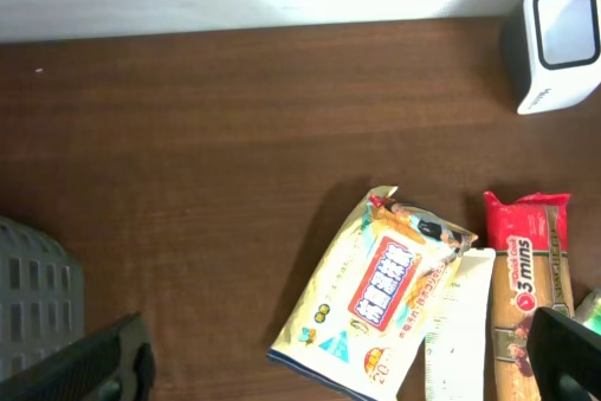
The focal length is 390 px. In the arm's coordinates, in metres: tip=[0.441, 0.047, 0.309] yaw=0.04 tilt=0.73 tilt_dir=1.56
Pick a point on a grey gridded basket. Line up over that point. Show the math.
Grey gridded basket: pixel (21, 272)
Spot straight below the gripper: (326, 309)
Offset right in the image ≈ -0.242 m
Offset up in the image ≈ 0.026 m
Image right, in the arm's axes = (cos(yaw), sin(yaw)) = (cos(0.04), sin(0.04)) = (0.999, 0.040)
Image up, in the arm's axes = (-sin(yaw), cos(yaw)) = (-0.040, 0.999)
Move = offset right * image right + offset up * image up = -0.242 * (0.999, 0.040) + 0.026 * (-0.040, 0.999) = (-0.243, 0.016) m
Goal = tip + move = (0.441, 0.047) + (-0.243, 0.016) = (0.198, 0.063) m
Distance to move = sqrt((-0.243)^2 + 0.016^2) = 0.244 m
Already lined up (within 0.02 m)? 0.244 >= 0.02, so no
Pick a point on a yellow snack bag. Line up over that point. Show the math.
Yellow snack bag: pixel (353, 332)
Spot straight below the gripper: (326, 309)
Offset right in the image ≈ 0.026 m
Offset up in the image ≈ -0.022 m
Image right, in the arm's axes = (cos(yaw), sin(yaw)) = (cos(0.04), sin(0.04)) = (0.999, 0.040)
Image up, in the arm's axes = (-sin(yaw), cos(yaw)) = (-0.040, 0.999)
Move = offset right * image right + offset up * image up = 0.026 * (0.999, 0.040) + (-0.022) * (-0.040, 0.999) = (0.027, -0.021) m
Goal = tip + move = (0.441, 0.047) + (0.027, -0.021) = (0.468, 0.026) m
Distance to move = sqrt(0.027^2 + (-0.021)^2) = 0.034 m
Already lined up (within 0.02 m)? 0.034 >= 0.02, so no
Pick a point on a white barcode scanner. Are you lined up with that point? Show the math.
White barcode scanner: pixel (551, 31)
Spot straight below the gripper: (326, 309)
Offset right in the image ≈ 0.235 m
Offset up in the image ≈ 0.290 m
Image right, in the arm's axes = (cos(yaw), sin(yaw)) = (cos(0.04), sin(0.04)) = (0.999, 0.040)
Image up, in the arm's axes = (-sin(yaw), cos(yaw)) = (-0.040, 0.999)
Move = offset right * image right + offset up * image up = 0.235 * (0.999, 0.040) + 0.290 * (-0.040, 0.999) = (0.223, 0.299) m
Goal = tip + move = (0.441, 0.047) + (0.223, 0.299) = (0.664, 0.346) m
Distance to move = sqrt(0.223^2 + 0.299^2) = 0.373 m
Lined up (within 0.02 m)? 0.373 >= 0.02, so no
